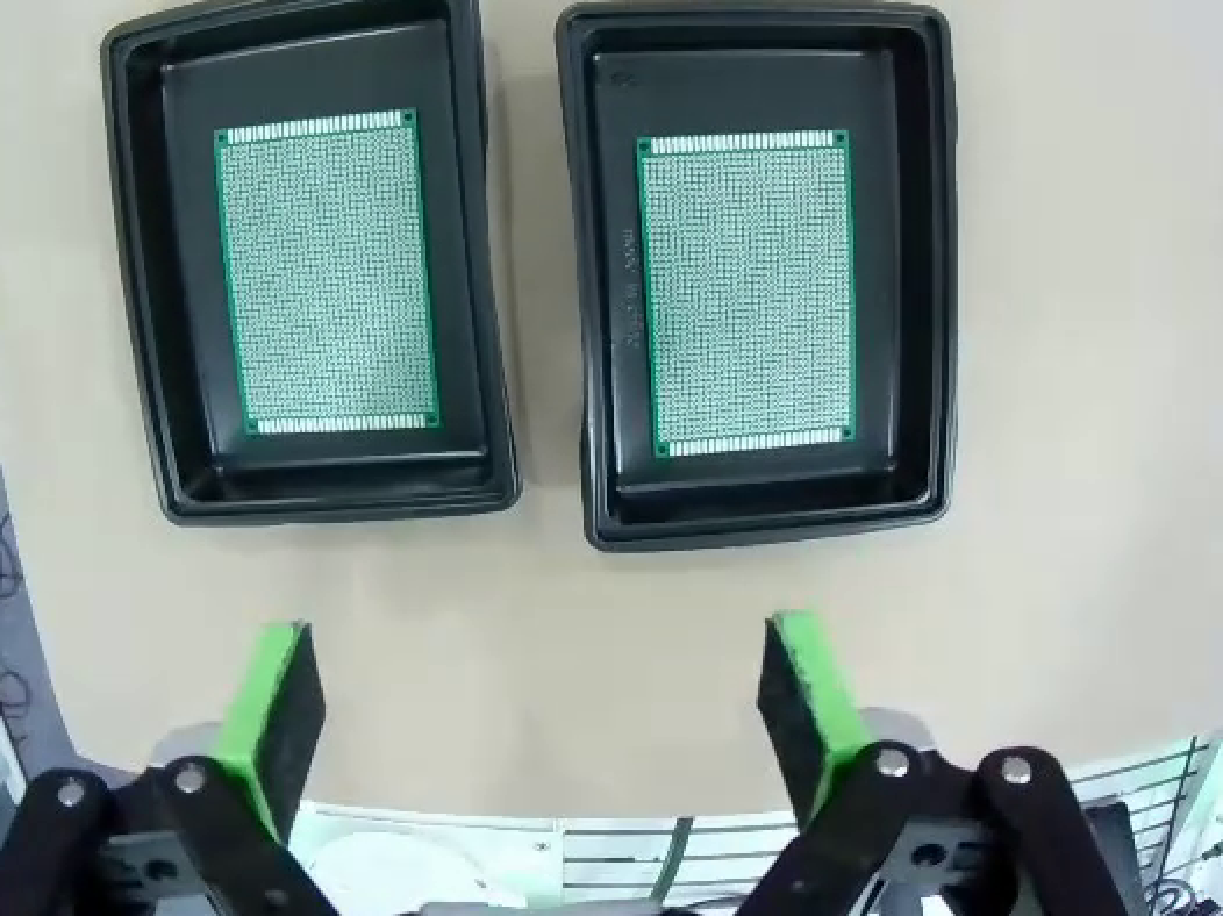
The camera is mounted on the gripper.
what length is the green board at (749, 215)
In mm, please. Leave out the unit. 118
